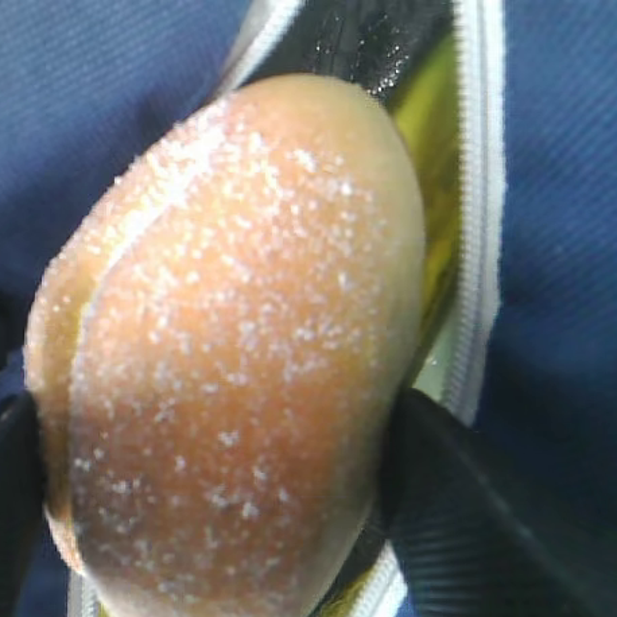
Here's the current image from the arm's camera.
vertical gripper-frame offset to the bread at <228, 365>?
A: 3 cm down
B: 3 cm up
B
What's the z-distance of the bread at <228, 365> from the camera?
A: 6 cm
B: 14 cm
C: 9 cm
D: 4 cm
C
